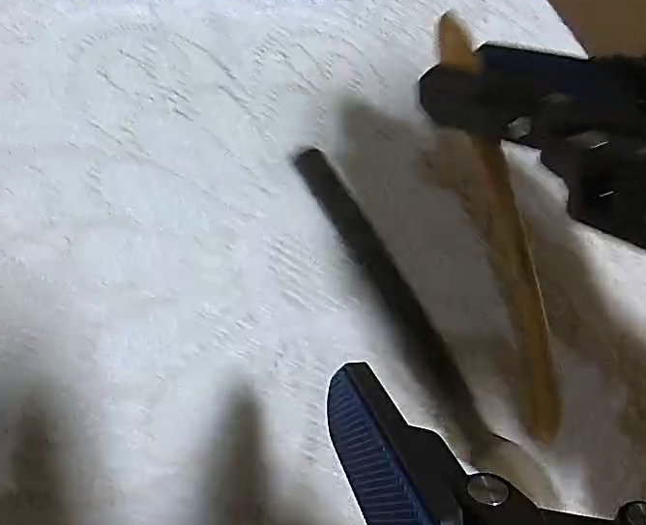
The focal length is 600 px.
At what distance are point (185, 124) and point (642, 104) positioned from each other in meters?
0.153

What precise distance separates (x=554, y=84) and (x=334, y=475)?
12.9cm

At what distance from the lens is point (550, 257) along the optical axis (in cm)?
24.0

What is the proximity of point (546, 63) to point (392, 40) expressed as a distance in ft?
0.345

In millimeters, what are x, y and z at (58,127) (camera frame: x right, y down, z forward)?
(-81, -42, 169)

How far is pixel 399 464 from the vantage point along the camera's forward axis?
9.0cm

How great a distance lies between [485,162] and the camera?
0.174 metres

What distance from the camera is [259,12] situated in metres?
0.234

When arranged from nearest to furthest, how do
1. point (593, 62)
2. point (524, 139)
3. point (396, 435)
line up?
1. point (396, 435)
2. point (524, 139)
3. point (593, 62)

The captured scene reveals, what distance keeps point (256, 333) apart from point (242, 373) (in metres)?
0.013

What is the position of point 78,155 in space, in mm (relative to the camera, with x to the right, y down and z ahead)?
(-74, -33, 168)

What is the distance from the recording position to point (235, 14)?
0.745 feet

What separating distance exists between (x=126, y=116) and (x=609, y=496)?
0.745ft

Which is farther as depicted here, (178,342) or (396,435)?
(178,342)

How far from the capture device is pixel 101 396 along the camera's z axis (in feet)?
0.463

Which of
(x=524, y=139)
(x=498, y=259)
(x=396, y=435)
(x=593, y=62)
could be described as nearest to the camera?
(x=396, y=435)

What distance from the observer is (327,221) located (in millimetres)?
197

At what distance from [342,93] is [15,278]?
145mm

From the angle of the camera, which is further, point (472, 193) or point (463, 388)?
point (472, 193)

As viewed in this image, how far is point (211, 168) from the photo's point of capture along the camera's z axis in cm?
18.7

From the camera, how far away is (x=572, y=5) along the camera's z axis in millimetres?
626

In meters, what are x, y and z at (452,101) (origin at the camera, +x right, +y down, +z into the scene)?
(0.039, -0.044, 0.165)

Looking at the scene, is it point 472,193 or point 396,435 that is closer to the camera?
point 396,435
